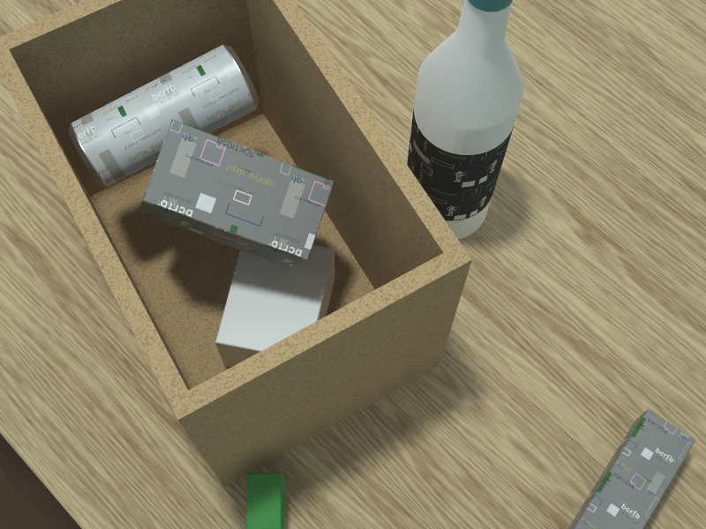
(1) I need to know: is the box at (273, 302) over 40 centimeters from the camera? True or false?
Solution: True
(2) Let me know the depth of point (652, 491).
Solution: 70.5 centimeters
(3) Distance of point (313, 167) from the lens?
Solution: 79.0 centimeters
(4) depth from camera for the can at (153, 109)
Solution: 67.5 centimeters
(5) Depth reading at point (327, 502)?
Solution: 73.5 centimeters
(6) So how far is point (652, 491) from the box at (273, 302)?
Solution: 32.0 centimeters
